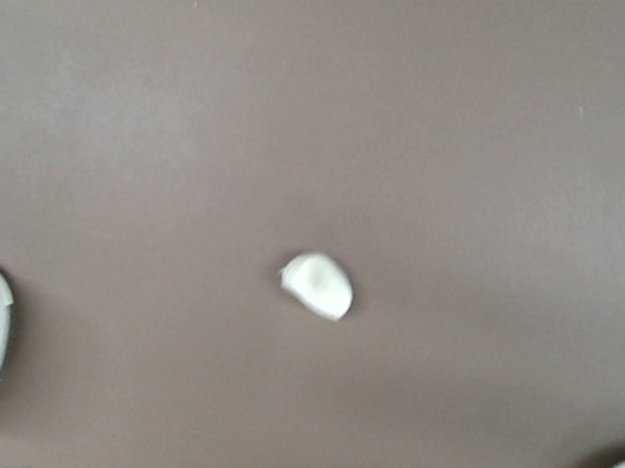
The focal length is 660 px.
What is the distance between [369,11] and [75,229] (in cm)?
31.9

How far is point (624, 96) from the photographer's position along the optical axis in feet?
1.943

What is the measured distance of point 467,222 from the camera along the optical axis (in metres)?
0.593

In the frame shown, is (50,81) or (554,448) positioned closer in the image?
(50,81)

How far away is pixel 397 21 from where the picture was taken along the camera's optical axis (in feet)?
1.902

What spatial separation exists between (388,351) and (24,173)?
360 mm

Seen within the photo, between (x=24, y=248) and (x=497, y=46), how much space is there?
0.450 metres

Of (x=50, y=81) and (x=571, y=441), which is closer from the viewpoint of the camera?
(x=50, y=81)

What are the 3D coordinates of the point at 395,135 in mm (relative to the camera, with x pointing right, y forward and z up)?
(71, 585, 85)

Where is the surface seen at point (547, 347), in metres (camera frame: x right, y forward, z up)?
(0.210, 0.602, -0.102)

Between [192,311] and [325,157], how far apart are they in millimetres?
180

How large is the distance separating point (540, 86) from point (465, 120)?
0.231 ft

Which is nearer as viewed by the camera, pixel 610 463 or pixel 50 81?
pixel 50 81

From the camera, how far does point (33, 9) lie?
56.5 cm

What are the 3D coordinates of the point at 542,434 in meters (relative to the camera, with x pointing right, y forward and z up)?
(0.208, 0.607, -0.183)

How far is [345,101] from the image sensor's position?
22.91 inches

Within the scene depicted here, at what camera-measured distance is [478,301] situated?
59.7cm

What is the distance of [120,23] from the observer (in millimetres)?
569

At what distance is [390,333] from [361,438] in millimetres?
100

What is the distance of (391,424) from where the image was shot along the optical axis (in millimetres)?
600

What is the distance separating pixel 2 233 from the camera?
0.575 m
